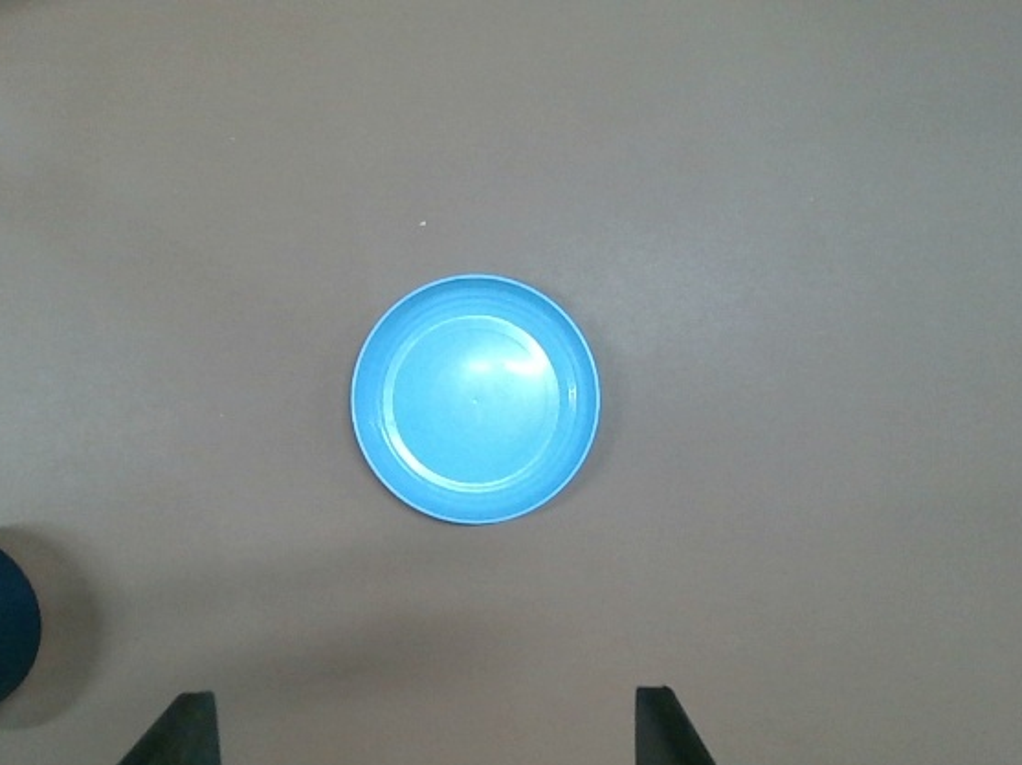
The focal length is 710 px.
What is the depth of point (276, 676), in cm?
60.3
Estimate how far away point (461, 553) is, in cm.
59.2
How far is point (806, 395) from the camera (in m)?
0.576
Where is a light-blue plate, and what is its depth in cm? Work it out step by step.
Pixel: (476, 384)
Edges: (476, 276), (476, 523)
Size in pixels = 523 - 276 = 247 px
Actual size ~ 19.9 cm
Distance from the camera = focal length * actual size / size in pixels = 710 * 19.9 / 247 = 57.2 cm
